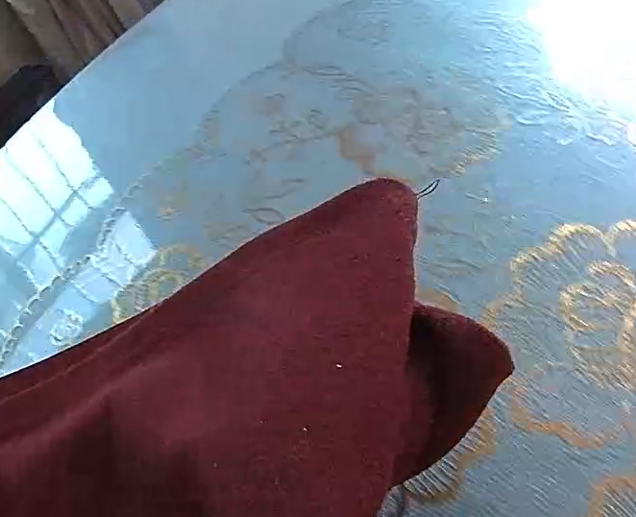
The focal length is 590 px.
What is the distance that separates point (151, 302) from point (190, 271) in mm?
25

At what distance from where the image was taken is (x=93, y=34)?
166.6 centimetres

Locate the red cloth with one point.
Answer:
(93,458)

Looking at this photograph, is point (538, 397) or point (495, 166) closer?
point (538, 397)

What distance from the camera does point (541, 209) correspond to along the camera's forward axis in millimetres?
270

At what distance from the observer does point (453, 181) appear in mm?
295

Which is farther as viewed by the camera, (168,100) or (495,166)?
(168,100)

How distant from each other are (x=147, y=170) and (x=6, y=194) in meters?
0.133

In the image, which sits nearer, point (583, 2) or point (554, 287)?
point (554, 287)

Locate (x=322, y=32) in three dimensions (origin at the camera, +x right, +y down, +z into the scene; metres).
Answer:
(0.007, -0.171, 0.424)

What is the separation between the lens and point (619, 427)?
0.196m

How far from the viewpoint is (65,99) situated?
478 millimetres

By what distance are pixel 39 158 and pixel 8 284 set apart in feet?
0.441

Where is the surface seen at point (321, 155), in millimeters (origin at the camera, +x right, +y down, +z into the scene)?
(3, -58, 332)

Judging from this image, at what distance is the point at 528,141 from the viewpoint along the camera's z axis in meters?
0.300

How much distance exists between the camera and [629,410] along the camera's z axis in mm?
199

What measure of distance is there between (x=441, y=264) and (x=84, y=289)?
0.187 metres

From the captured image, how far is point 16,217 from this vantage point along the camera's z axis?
0.382 meters
